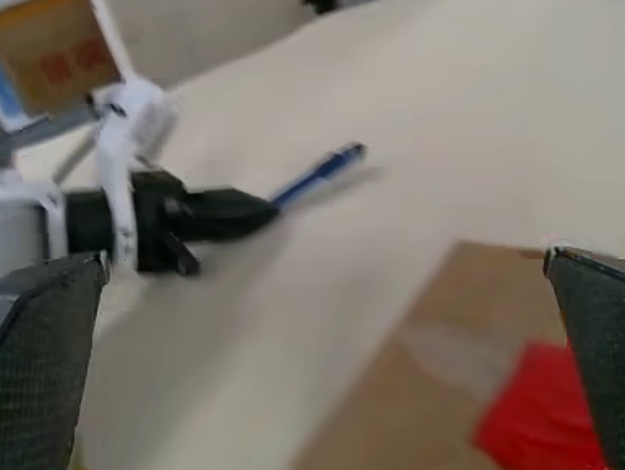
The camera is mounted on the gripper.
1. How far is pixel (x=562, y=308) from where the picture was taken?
Approx. 10.1 centimetres
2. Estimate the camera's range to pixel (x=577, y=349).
Approx. 9.6 centimetres
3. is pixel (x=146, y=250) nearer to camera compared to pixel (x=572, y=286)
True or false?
False
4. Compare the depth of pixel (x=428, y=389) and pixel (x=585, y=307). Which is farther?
Pixel (x=428, y=389)
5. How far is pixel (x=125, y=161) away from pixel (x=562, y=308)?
Approx. 32.2 centimetres
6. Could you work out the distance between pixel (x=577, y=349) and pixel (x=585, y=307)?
Approx. 0.7 centimetres
